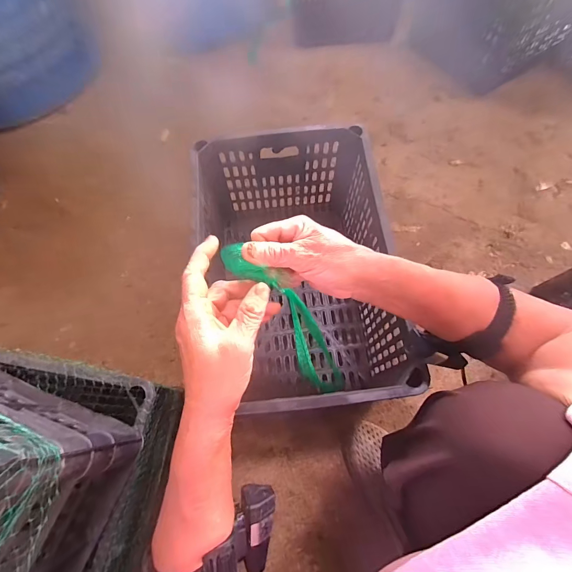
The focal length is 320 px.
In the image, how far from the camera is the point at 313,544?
50.0 cm

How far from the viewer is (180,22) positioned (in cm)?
80.7

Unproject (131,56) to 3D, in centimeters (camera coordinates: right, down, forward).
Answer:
(-42.4, -63.0, 86.9)

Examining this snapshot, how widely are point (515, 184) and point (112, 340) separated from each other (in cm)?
96.9

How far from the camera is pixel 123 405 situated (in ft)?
1.225

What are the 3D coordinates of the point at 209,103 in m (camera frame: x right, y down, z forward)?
(-0.206, -0.490, 0.851)

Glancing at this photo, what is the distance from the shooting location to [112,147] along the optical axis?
31.95 inches

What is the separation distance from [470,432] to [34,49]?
110.7 cm

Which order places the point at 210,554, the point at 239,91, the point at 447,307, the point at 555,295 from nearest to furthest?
the point at 210,554 < the point at 447,307 < the point at 555,295 < the point at 239,91

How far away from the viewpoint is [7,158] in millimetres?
799

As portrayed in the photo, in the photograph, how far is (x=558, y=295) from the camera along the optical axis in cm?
57.2

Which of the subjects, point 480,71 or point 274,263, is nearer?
point 274,263

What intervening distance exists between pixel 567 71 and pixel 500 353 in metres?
0.868

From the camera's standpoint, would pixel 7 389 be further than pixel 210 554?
Yes

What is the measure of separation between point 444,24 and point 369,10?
197 millimetres

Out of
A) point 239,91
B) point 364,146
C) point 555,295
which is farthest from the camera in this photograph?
point 239,91

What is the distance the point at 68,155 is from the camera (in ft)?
2.604

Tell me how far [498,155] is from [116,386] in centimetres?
91.3

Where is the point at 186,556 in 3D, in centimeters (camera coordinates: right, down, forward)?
(-7.4, 20.2, 23.6)

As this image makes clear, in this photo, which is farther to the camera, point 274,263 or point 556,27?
point 556,27

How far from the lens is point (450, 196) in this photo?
735mm

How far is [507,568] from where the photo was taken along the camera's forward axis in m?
0.169

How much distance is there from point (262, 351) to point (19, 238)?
2.102 feet
